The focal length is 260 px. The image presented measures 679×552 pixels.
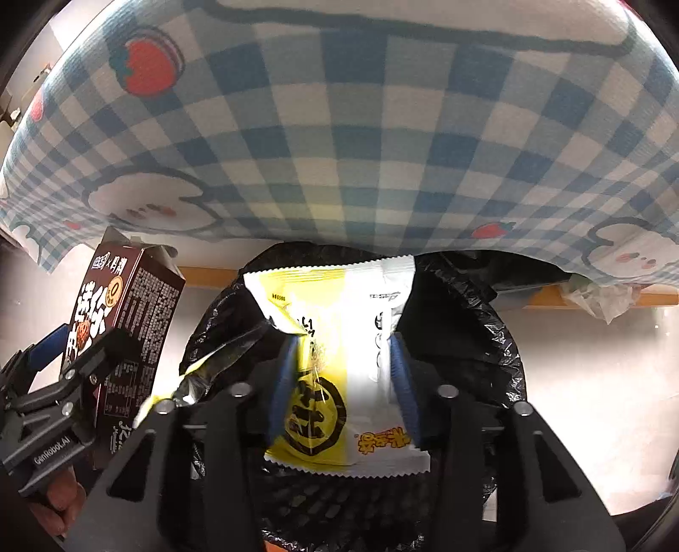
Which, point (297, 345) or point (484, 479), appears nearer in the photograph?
point (484, 479)

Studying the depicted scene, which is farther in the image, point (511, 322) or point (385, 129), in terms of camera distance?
point (511, 322)

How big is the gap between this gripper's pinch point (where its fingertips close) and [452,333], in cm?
11.9

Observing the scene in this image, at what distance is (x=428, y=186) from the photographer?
8.8cm

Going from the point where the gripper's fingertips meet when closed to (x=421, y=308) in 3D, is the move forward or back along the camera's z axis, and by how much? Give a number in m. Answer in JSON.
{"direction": "forward", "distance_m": 0.093}

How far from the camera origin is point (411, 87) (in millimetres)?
50

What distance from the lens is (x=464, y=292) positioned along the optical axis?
0.186m

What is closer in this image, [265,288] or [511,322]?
[265,288]

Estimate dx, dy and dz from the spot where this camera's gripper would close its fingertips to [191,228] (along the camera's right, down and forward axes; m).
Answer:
(-0.094, -0.065, 0.006)

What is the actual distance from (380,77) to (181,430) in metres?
0.116

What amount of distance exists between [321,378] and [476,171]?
100 mm

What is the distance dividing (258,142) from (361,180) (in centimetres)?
3.9

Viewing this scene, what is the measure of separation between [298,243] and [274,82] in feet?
0.506

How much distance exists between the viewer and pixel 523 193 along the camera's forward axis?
0.081m

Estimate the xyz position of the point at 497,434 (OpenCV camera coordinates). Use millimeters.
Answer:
(49, 51, 63)

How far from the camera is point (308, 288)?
0.402 ft

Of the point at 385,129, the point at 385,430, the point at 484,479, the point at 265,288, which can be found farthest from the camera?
the point at 265,288

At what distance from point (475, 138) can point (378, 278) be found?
0.246 ft

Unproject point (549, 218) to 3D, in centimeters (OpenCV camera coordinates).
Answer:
(10.0, -2.8, 9.8)

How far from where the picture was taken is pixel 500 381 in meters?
0.165

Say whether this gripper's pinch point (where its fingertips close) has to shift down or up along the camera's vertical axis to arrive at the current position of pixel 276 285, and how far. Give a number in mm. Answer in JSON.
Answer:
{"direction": "up", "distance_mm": 32}

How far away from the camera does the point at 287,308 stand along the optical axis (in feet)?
0.398

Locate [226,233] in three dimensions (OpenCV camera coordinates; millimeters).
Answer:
(-70, -25, 141)

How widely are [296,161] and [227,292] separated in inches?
6.01

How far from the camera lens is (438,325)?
21.7 centimetres

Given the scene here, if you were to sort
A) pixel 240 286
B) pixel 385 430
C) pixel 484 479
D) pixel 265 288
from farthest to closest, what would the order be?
pixel 240 286, pixel 265 288, pixel 385 430, pixel 484 479

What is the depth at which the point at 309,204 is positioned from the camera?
108 millimetres
